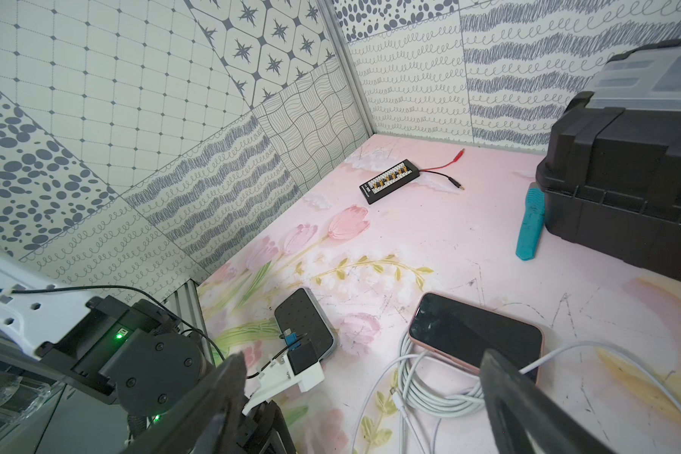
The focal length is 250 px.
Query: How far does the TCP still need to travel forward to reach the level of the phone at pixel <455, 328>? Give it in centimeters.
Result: About 17.8 cm along the axis.
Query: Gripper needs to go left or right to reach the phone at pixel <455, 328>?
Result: For the phone at pixel <455, 328>, it's right.
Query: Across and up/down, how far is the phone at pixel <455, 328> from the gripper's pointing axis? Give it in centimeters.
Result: Move 12.3 cm to the right and 17.7 cm down.
